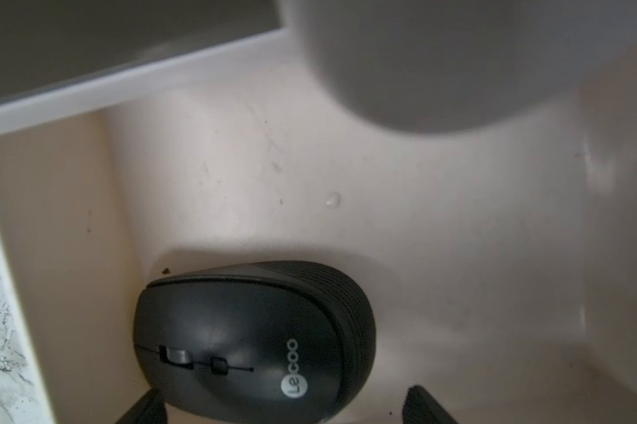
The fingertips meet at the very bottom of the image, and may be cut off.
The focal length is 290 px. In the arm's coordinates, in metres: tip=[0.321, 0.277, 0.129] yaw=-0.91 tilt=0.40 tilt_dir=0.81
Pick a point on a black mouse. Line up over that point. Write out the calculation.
Black mouse: at (256, 337)
Spot straight below the gripper: (283, 390)
Gap right in the image ≈ -0.011 m
Gap up in the image ≈ 0.017 m
Image right, in the arm's axes = (cos(yaw), sin(yaw)) = (cos(-0.91), sin(-0.91)) = (0.614, -0.790)
Image up, in the arm's axes = (-sin(yaw), cos(yaw)) = (0.790, 0.614)
Move = gap right × image right + gap up × image up = -0.011 × (0.614, -0.790) + 0.017 × (0.790, 0.614) = (0.007, 0.019) m
Goal = tip + move = (0.321, 0.277) + (0.007, 0.019) = (0.328, 0.296) m
Distance to move = √(0.007² + 0.019²) = 0.02025 m
Lined up to begin with (within 0.02 m)? 0.02025 ≥ 0.02, so no
